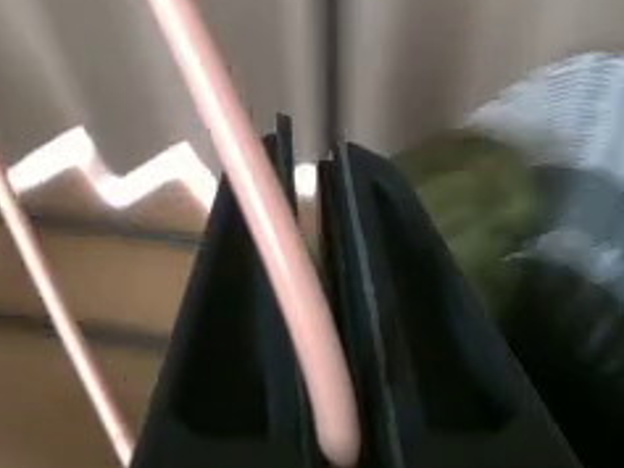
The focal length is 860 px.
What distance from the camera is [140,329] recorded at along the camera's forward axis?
1.157 meters

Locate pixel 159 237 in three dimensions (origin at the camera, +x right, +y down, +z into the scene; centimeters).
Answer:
(-22.2, 0.5, 121.4)

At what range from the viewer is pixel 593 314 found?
92.5 centimetres

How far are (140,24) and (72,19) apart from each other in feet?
0.275

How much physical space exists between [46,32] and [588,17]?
62.2cm

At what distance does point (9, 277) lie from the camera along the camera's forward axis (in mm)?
1183

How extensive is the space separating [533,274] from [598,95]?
0.205 meters

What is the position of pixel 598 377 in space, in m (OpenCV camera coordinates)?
(0.291, 0.146, 0.900)

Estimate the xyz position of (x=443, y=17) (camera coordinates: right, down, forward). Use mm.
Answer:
(132, -222, 876)

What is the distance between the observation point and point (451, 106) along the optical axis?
101.1 cm

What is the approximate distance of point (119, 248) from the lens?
1210mm

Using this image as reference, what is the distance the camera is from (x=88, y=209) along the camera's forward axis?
1.229m

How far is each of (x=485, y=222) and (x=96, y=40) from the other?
608 mm

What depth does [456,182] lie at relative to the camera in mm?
605

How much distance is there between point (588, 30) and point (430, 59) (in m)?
0.170

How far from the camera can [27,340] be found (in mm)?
1145

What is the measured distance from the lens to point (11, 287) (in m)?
1.175
